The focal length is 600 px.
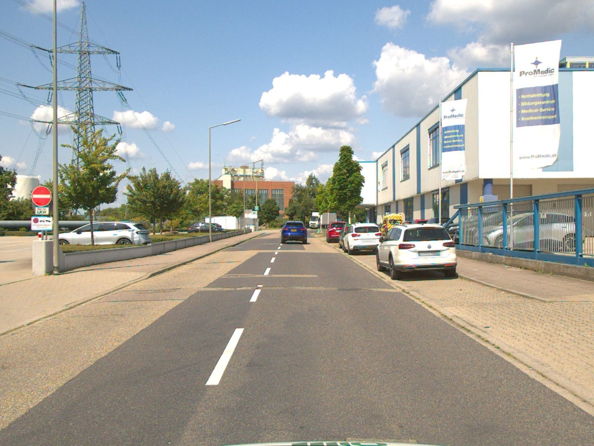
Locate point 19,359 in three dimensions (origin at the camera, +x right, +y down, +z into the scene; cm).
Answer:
(-318, 149, 693)

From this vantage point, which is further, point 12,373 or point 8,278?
point 8,278

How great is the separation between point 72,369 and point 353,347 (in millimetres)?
3217

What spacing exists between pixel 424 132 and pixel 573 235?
4094 cm

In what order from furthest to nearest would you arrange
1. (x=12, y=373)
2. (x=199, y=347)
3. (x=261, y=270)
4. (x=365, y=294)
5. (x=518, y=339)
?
(x=261, y=270) > (x=365, y=294) > (x=518, y=339) > (x=199, y=347) > (x=12, y=373)

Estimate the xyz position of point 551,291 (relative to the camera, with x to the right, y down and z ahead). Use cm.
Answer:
(504, 130, 1180)

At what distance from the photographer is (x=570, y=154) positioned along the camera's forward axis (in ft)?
124

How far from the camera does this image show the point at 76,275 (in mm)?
17399

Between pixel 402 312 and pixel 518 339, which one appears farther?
pixel 402 312

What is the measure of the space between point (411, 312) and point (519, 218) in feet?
31.6

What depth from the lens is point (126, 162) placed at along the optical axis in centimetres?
2669

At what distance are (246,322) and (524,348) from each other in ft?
13.0

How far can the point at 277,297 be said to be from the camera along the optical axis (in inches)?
479

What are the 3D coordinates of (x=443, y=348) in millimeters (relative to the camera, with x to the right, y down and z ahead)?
(1813, 1475, 7372)

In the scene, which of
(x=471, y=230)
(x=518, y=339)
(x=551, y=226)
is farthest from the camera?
(x=471, y=230)

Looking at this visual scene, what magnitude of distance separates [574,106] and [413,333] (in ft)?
113

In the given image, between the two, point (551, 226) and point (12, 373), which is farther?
point (551, 226)

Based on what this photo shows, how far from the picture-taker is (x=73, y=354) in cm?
726

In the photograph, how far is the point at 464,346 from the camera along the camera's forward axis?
758 centimetres

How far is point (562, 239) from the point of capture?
15577mm

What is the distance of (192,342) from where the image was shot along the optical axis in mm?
7664

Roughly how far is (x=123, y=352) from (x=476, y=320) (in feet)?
18.6

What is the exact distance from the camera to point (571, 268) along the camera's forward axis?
1423 cm
